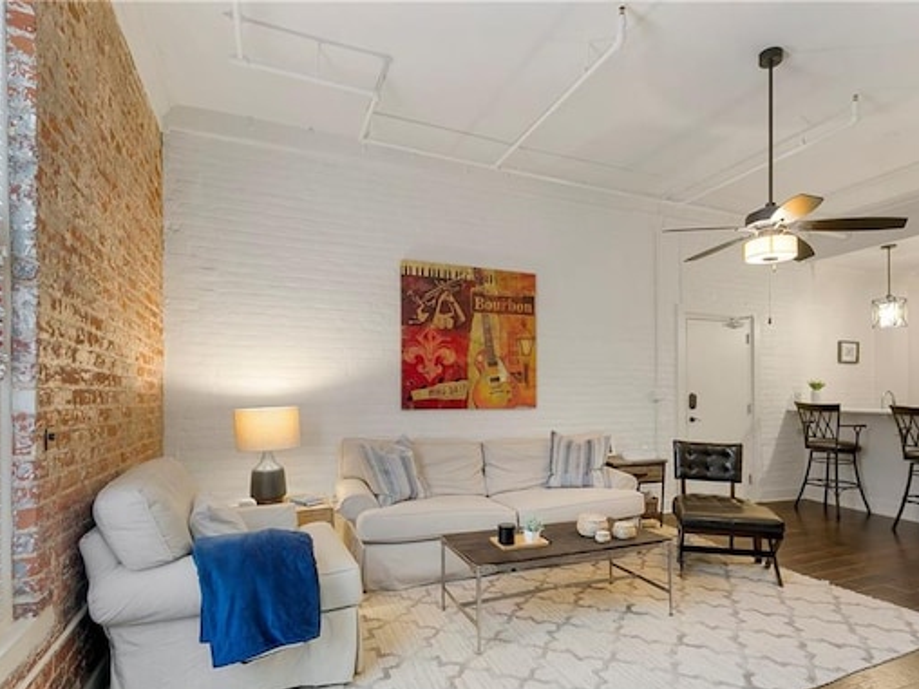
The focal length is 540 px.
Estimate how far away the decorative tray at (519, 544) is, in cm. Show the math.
Opposite edges: (492, 544), (549, 542)
Actual size: about 31.0 cm
Apparent size = sqrt((549 - 492)^2 + (544 - 542)^2) = 57 px
Distance = focal length * actual size / apparent size = 540 * 31.0 / 57 = 293.7 cm
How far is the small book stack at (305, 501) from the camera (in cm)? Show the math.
Opposite edges: (288, 500), (328, 500)
Actual size: about 27.2 cm
Apparent size = 328 - 288 = 40 px
Distance = focal length * actual size / apparent size = 540 * 27.2 / 40 = 367.2 cm
